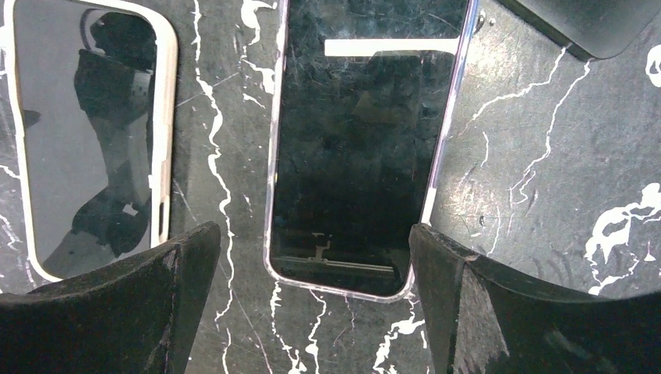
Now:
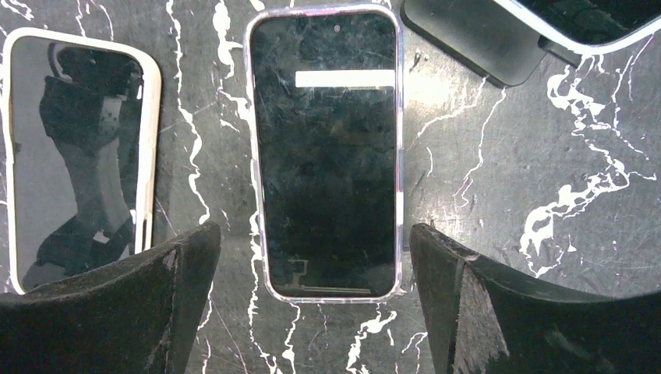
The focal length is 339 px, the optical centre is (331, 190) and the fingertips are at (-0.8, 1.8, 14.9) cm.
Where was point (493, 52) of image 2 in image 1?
[584, 14]
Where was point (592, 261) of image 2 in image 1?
out of view
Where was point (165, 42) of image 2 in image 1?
[181, 1]
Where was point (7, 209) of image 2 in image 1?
[20, 184]
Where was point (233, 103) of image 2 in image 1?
[258, 74]
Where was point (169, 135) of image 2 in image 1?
[187, 110]
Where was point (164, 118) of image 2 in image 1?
[181, 91]
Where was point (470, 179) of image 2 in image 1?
[532, 171]
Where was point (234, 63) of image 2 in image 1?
[260, 26]
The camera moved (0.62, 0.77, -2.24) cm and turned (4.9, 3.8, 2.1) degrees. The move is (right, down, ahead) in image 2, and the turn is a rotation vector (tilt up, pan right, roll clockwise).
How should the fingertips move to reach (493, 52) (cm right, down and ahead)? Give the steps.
In image 1: (584, 14)
Lens distortion: small
Without the rotation = (584, 14) rotated by (-4.9, -3.8, -2.1) degrees = (536, 48)
Parallax in x = 536 - 493 = 43 px
Pixels from centre = 536 - 331 = 205 px
Depth = (focal length * move right - pixels from centre * move ahead) / parallax = (339 * 0.62 - 205 * (-2.24)) / 43 = (210.18 - (-459.2)) / 43 = 669.38 / 43 = 15.6 cm
Right of the camera ~ 7.6 cm
Down from the camera ~ -6.4 cm
From the fingertips = (right, down, depth) - fingertips = (7.6, -6.4, 15.6) - (-0.8, 1.8, 14.9) = (8.4, -8.2, 0.7) cm
Between the fingers? no
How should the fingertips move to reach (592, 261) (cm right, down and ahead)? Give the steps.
In image 1: out of view, so can't triangulate
Estimated depth ~ 18.5 cm
Right of the camera ~ 14.5 cm
Down from the camera ~ 3.9 cm
From the fingertips = (right, down, depth) - fingertips = (14.5, 3.9, 18.5) - (-0.8, 1.8, 14.9) = (15.3, 2.1, 3.6) cm
Between the fingers? no
